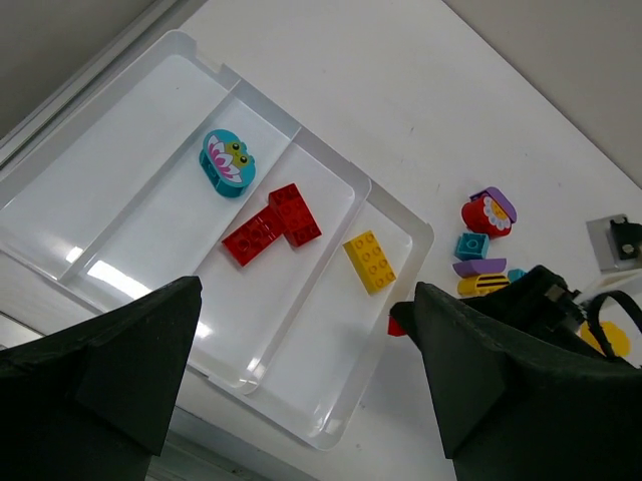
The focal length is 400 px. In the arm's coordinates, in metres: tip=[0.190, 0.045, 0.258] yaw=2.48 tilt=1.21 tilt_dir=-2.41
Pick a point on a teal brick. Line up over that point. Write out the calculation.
Teal brick: pixel (228, 160)
Where the gripper would land: (204, 329)
Gap right in the image ≈ 0.004 m
Gap up in the image ≈ 0.160 m
Image right, in the arm's axes = (cos(yaw), sin(yaw)) = (cos(2.48), sin(2.48)) = (-0.789, 0.614)
Image up, in the arm's axes = (-sin(yaw), cos(yaw)) = (-0.614, -0.789)
Move = gap right × image right + gap up × image up = 0.004 × (-0.789, 0.614) + 0.160 × (-0.614, -0.789) = (-0.101, -0.124) m
Target = tip + move = (0.190, 0.045) + (-0.101, -0.124) = (0.089, -0.079) m
Distance to move = √((-0.101)² + (-0.124)²) = 0.160 m
Lined up already (within 0.02 m)? 0.160 ≥ 0.02, so no
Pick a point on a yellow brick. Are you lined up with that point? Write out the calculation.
Yellow brick: pixel (369, 261)
Where the gripper would land: (204, 329)
Gap right in the image ≈ 0.168 m
Gap up in the image ≈ 0.080 m
Image right, in the arm's axes = (cos(yaw), sin(yaw)) = (cos(2.48), sin(2.48)) = (-0.789, 0.614)
Image up, in the arm's axes = (-sin(yaw), cos(yaw)) = (-0.614, -0.789)
Move = gap right × image right + gap up × image up = 0.168 × (-0.789, 0.614) + 0.080 × (-0.614, -0.789) = (-0.182, 0.040) m
Target = tip + move = (0.190, 0.045) + (-0.182, 0.040) = (0.008, 0.085) m
Distance to move = √((-0.182)² + 0.040²) = 0.186 m
Lined up (within 0.02 m)? 0.186 ≥ 0.02, so no
